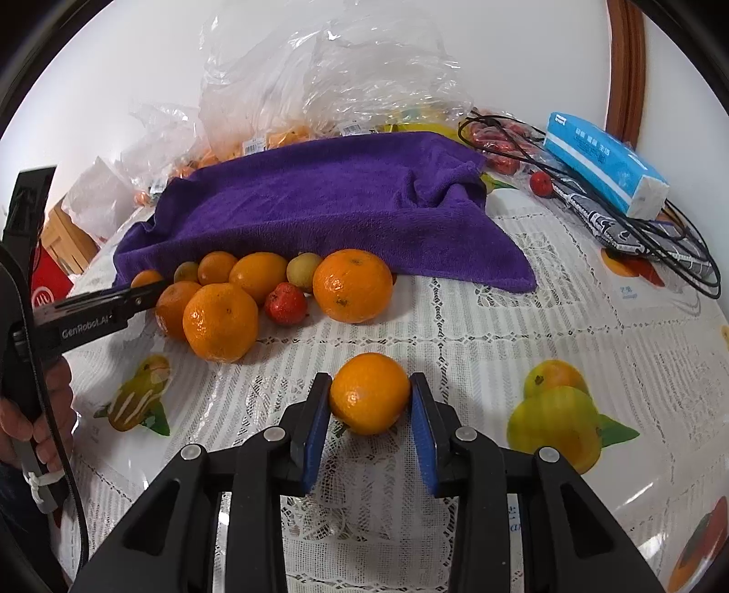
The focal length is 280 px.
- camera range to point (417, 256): 16.6 cm
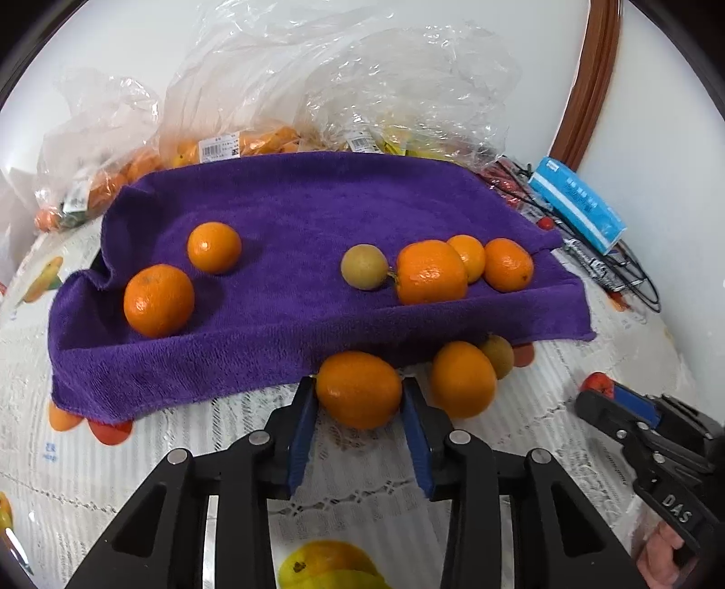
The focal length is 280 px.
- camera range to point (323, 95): 21.9 cm
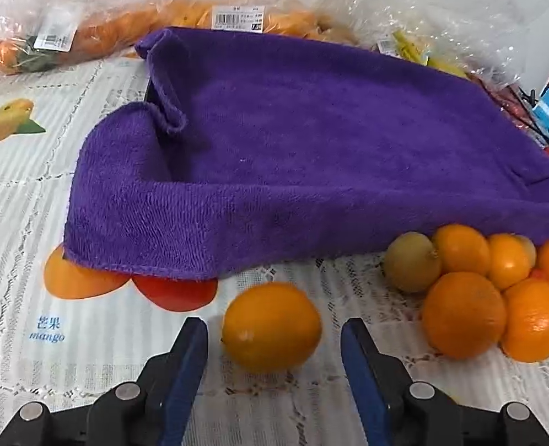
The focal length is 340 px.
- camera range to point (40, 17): 21.3 cm
